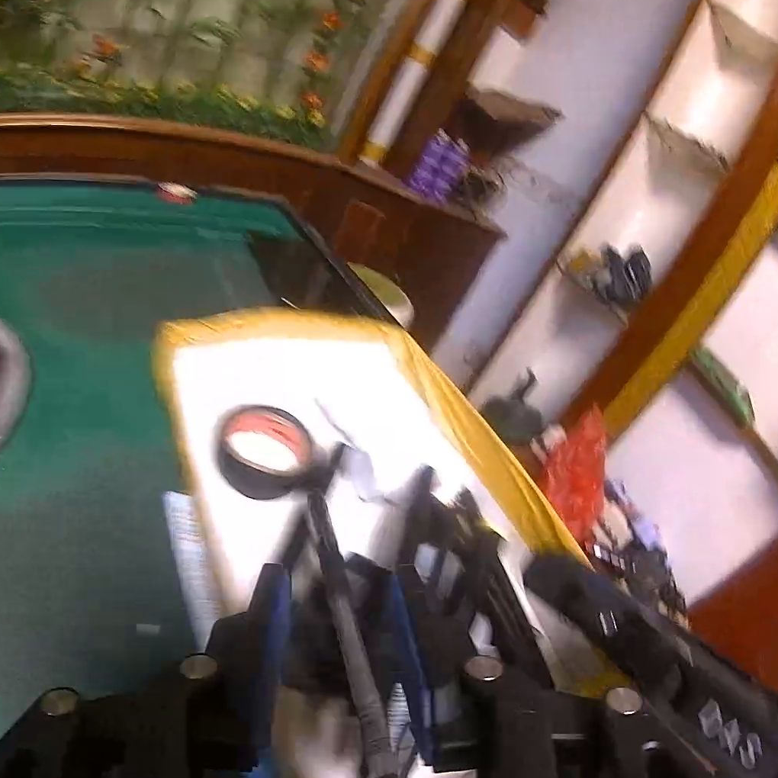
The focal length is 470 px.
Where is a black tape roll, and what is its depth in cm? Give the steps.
Location: (257, 477)
Edges: (217, 452), (314, 452)
Size in the image = 314 - 217 = 97 px
Actual size ≈ 5.6 cm
Distance from the camera = focal length · actual size / size in the image = 470 · 5.6 / 97 = 27.1 cm
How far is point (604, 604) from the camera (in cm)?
13.1
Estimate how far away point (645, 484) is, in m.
1.069
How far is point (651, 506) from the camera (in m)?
1.058
